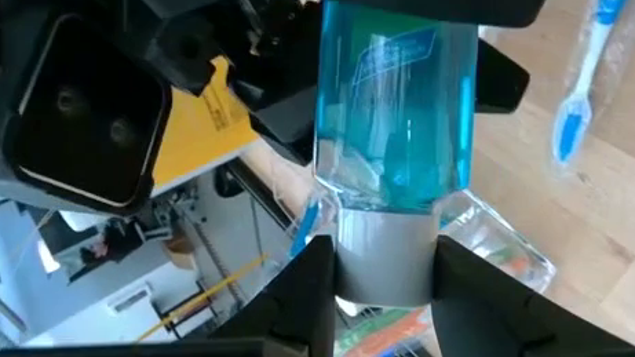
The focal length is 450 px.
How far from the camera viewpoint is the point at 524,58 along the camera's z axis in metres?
0.205

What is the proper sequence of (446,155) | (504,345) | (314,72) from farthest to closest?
(314,72) → (446,155) → (504,345)

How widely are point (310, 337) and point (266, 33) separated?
105mm

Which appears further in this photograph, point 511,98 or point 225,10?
point 225,10

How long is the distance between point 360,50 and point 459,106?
0.076ft

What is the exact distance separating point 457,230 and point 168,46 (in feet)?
0.752

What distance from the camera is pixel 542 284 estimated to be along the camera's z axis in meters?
0.256

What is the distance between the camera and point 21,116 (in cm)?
11.0

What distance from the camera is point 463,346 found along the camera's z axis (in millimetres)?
80

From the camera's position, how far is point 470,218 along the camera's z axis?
0.285 m

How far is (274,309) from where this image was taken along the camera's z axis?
7.0 centimetres

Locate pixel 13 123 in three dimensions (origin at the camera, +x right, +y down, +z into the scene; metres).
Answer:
(-0.072, -0.013, 0.108)

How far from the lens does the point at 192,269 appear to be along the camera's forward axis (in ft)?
16.856

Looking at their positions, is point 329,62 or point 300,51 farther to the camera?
point 300,51

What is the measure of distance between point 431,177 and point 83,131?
9.5 cm

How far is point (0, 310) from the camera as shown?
156.36 inches

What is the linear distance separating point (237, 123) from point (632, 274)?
0.297 m

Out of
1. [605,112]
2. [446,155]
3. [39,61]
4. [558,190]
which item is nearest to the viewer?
[446,155]

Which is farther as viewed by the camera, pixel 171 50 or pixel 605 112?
pixel 605 112

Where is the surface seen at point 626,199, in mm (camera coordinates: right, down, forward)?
(140, 9, 193)

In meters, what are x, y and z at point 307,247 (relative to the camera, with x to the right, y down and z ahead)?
(-0.002, 0.015, 0.099)

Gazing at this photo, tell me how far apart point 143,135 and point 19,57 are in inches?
1.52

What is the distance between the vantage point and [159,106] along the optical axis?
144 millimetres
